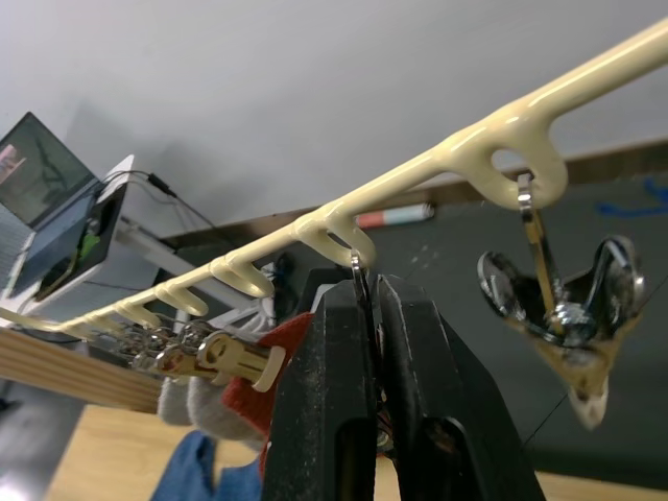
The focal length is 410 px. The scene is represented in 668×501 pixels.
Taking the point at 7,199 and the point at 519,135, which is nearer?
the point at 519,135

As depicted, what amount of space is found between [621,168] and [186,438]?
39.98 inches

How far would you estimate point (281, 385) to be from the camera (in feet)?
0.222

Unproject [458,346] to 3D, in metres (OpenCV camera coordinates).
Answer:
(0.022, 0.018, 0.070)

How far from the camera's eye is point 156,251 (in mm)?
1058

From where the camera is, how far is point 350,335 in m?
0.071

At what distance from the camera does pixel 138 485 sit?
461 millimetres

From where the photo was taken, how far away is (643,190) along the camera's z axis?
880mm

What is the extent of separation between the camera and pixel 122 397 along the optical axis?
519 millimetres

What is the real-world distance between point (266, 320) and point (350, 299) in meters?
1.170

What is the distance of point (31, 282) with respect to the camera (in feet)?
3.360

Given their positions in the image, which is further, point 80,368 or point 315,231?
point 80,368

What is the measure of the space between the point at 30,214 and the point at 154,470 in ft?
3.372

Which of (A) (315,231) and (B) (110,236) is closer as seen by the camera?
(A) (315,231)

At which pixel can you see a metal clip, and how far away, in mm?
(361, 284), 89 mm

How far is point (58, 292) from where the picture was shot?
36.40 inches

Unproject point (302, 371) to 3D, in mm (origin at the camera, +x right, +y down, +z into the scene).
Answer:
(-5, 21, 68)

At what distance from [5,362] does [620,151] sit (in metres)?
1.121

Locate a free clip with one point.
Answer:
[562, 301]
